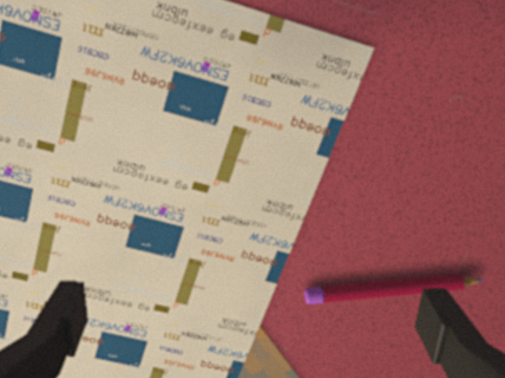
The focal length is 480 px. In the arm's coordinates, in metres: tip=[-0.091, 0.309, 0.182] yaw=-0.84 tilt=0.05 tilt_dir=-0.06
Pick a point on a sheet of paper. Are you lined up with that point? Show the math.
Sheet of paper: pixel (62, 171)
Spot straight below the gripper: (238, 186)
Offset right in the image ≈ -0.081 m
Offset up in the image ≈ 0.007 m
Image right, in the arm's axes = (cos(yaw), sin(yaw)) = (cos(-0.84), sin(-0.84)) = (0.667, -0.745)
Image up, in the arm's axes = (-sin(yaw), cos(yaw)) = (0.745, 0.667)
Move = offset right * image right + offset up * image up = -0.081 * (0.667, -0.745) + 0.007 * (0.745, 0.667) = (-0.049, 0.065) m
Target = tip + move = (-0.091, 0.309) + (-0.049, 0.065) = (-0.140, 0.374) m
Distance to move = sqrt((-0.049)^2 + 0.065^2) = 0.081 m
Lined up (within 0.02 m)? 0.081 >= 0.02, so no
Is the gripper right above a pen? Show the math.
Pen: pixel (386, 288)
Spot straight below the gripper: (238, 186)
Offset right in the image ≈ 0.076 m
Offset up in the image ≈ -0.053 m
Image right, in the arm's axes = (cos(yaw), sin(yaw)) = (cos(-0.84), sin(-0.84)) = (0.667, -0.745)
Image up, in the arm's axes = (-sin(yaw), cos(yaw)) = (0.745, 0.667)
Move = offset right * image right + offset up * image up = 0.076 * (0.667, -0.745) + (-0.053) * (0.745, 0.667) = (0.011, -0.092) m
Target = tip + move = (-0.091, 0.309) + (0.011, -0.092) = (-0.080, 0.217) m
Distance to move = sqrt(0.011^2 + (-0.092)^2) = 0.093 m
Lined up (within 0.02 m)? 0.093 >= 0.02, so no
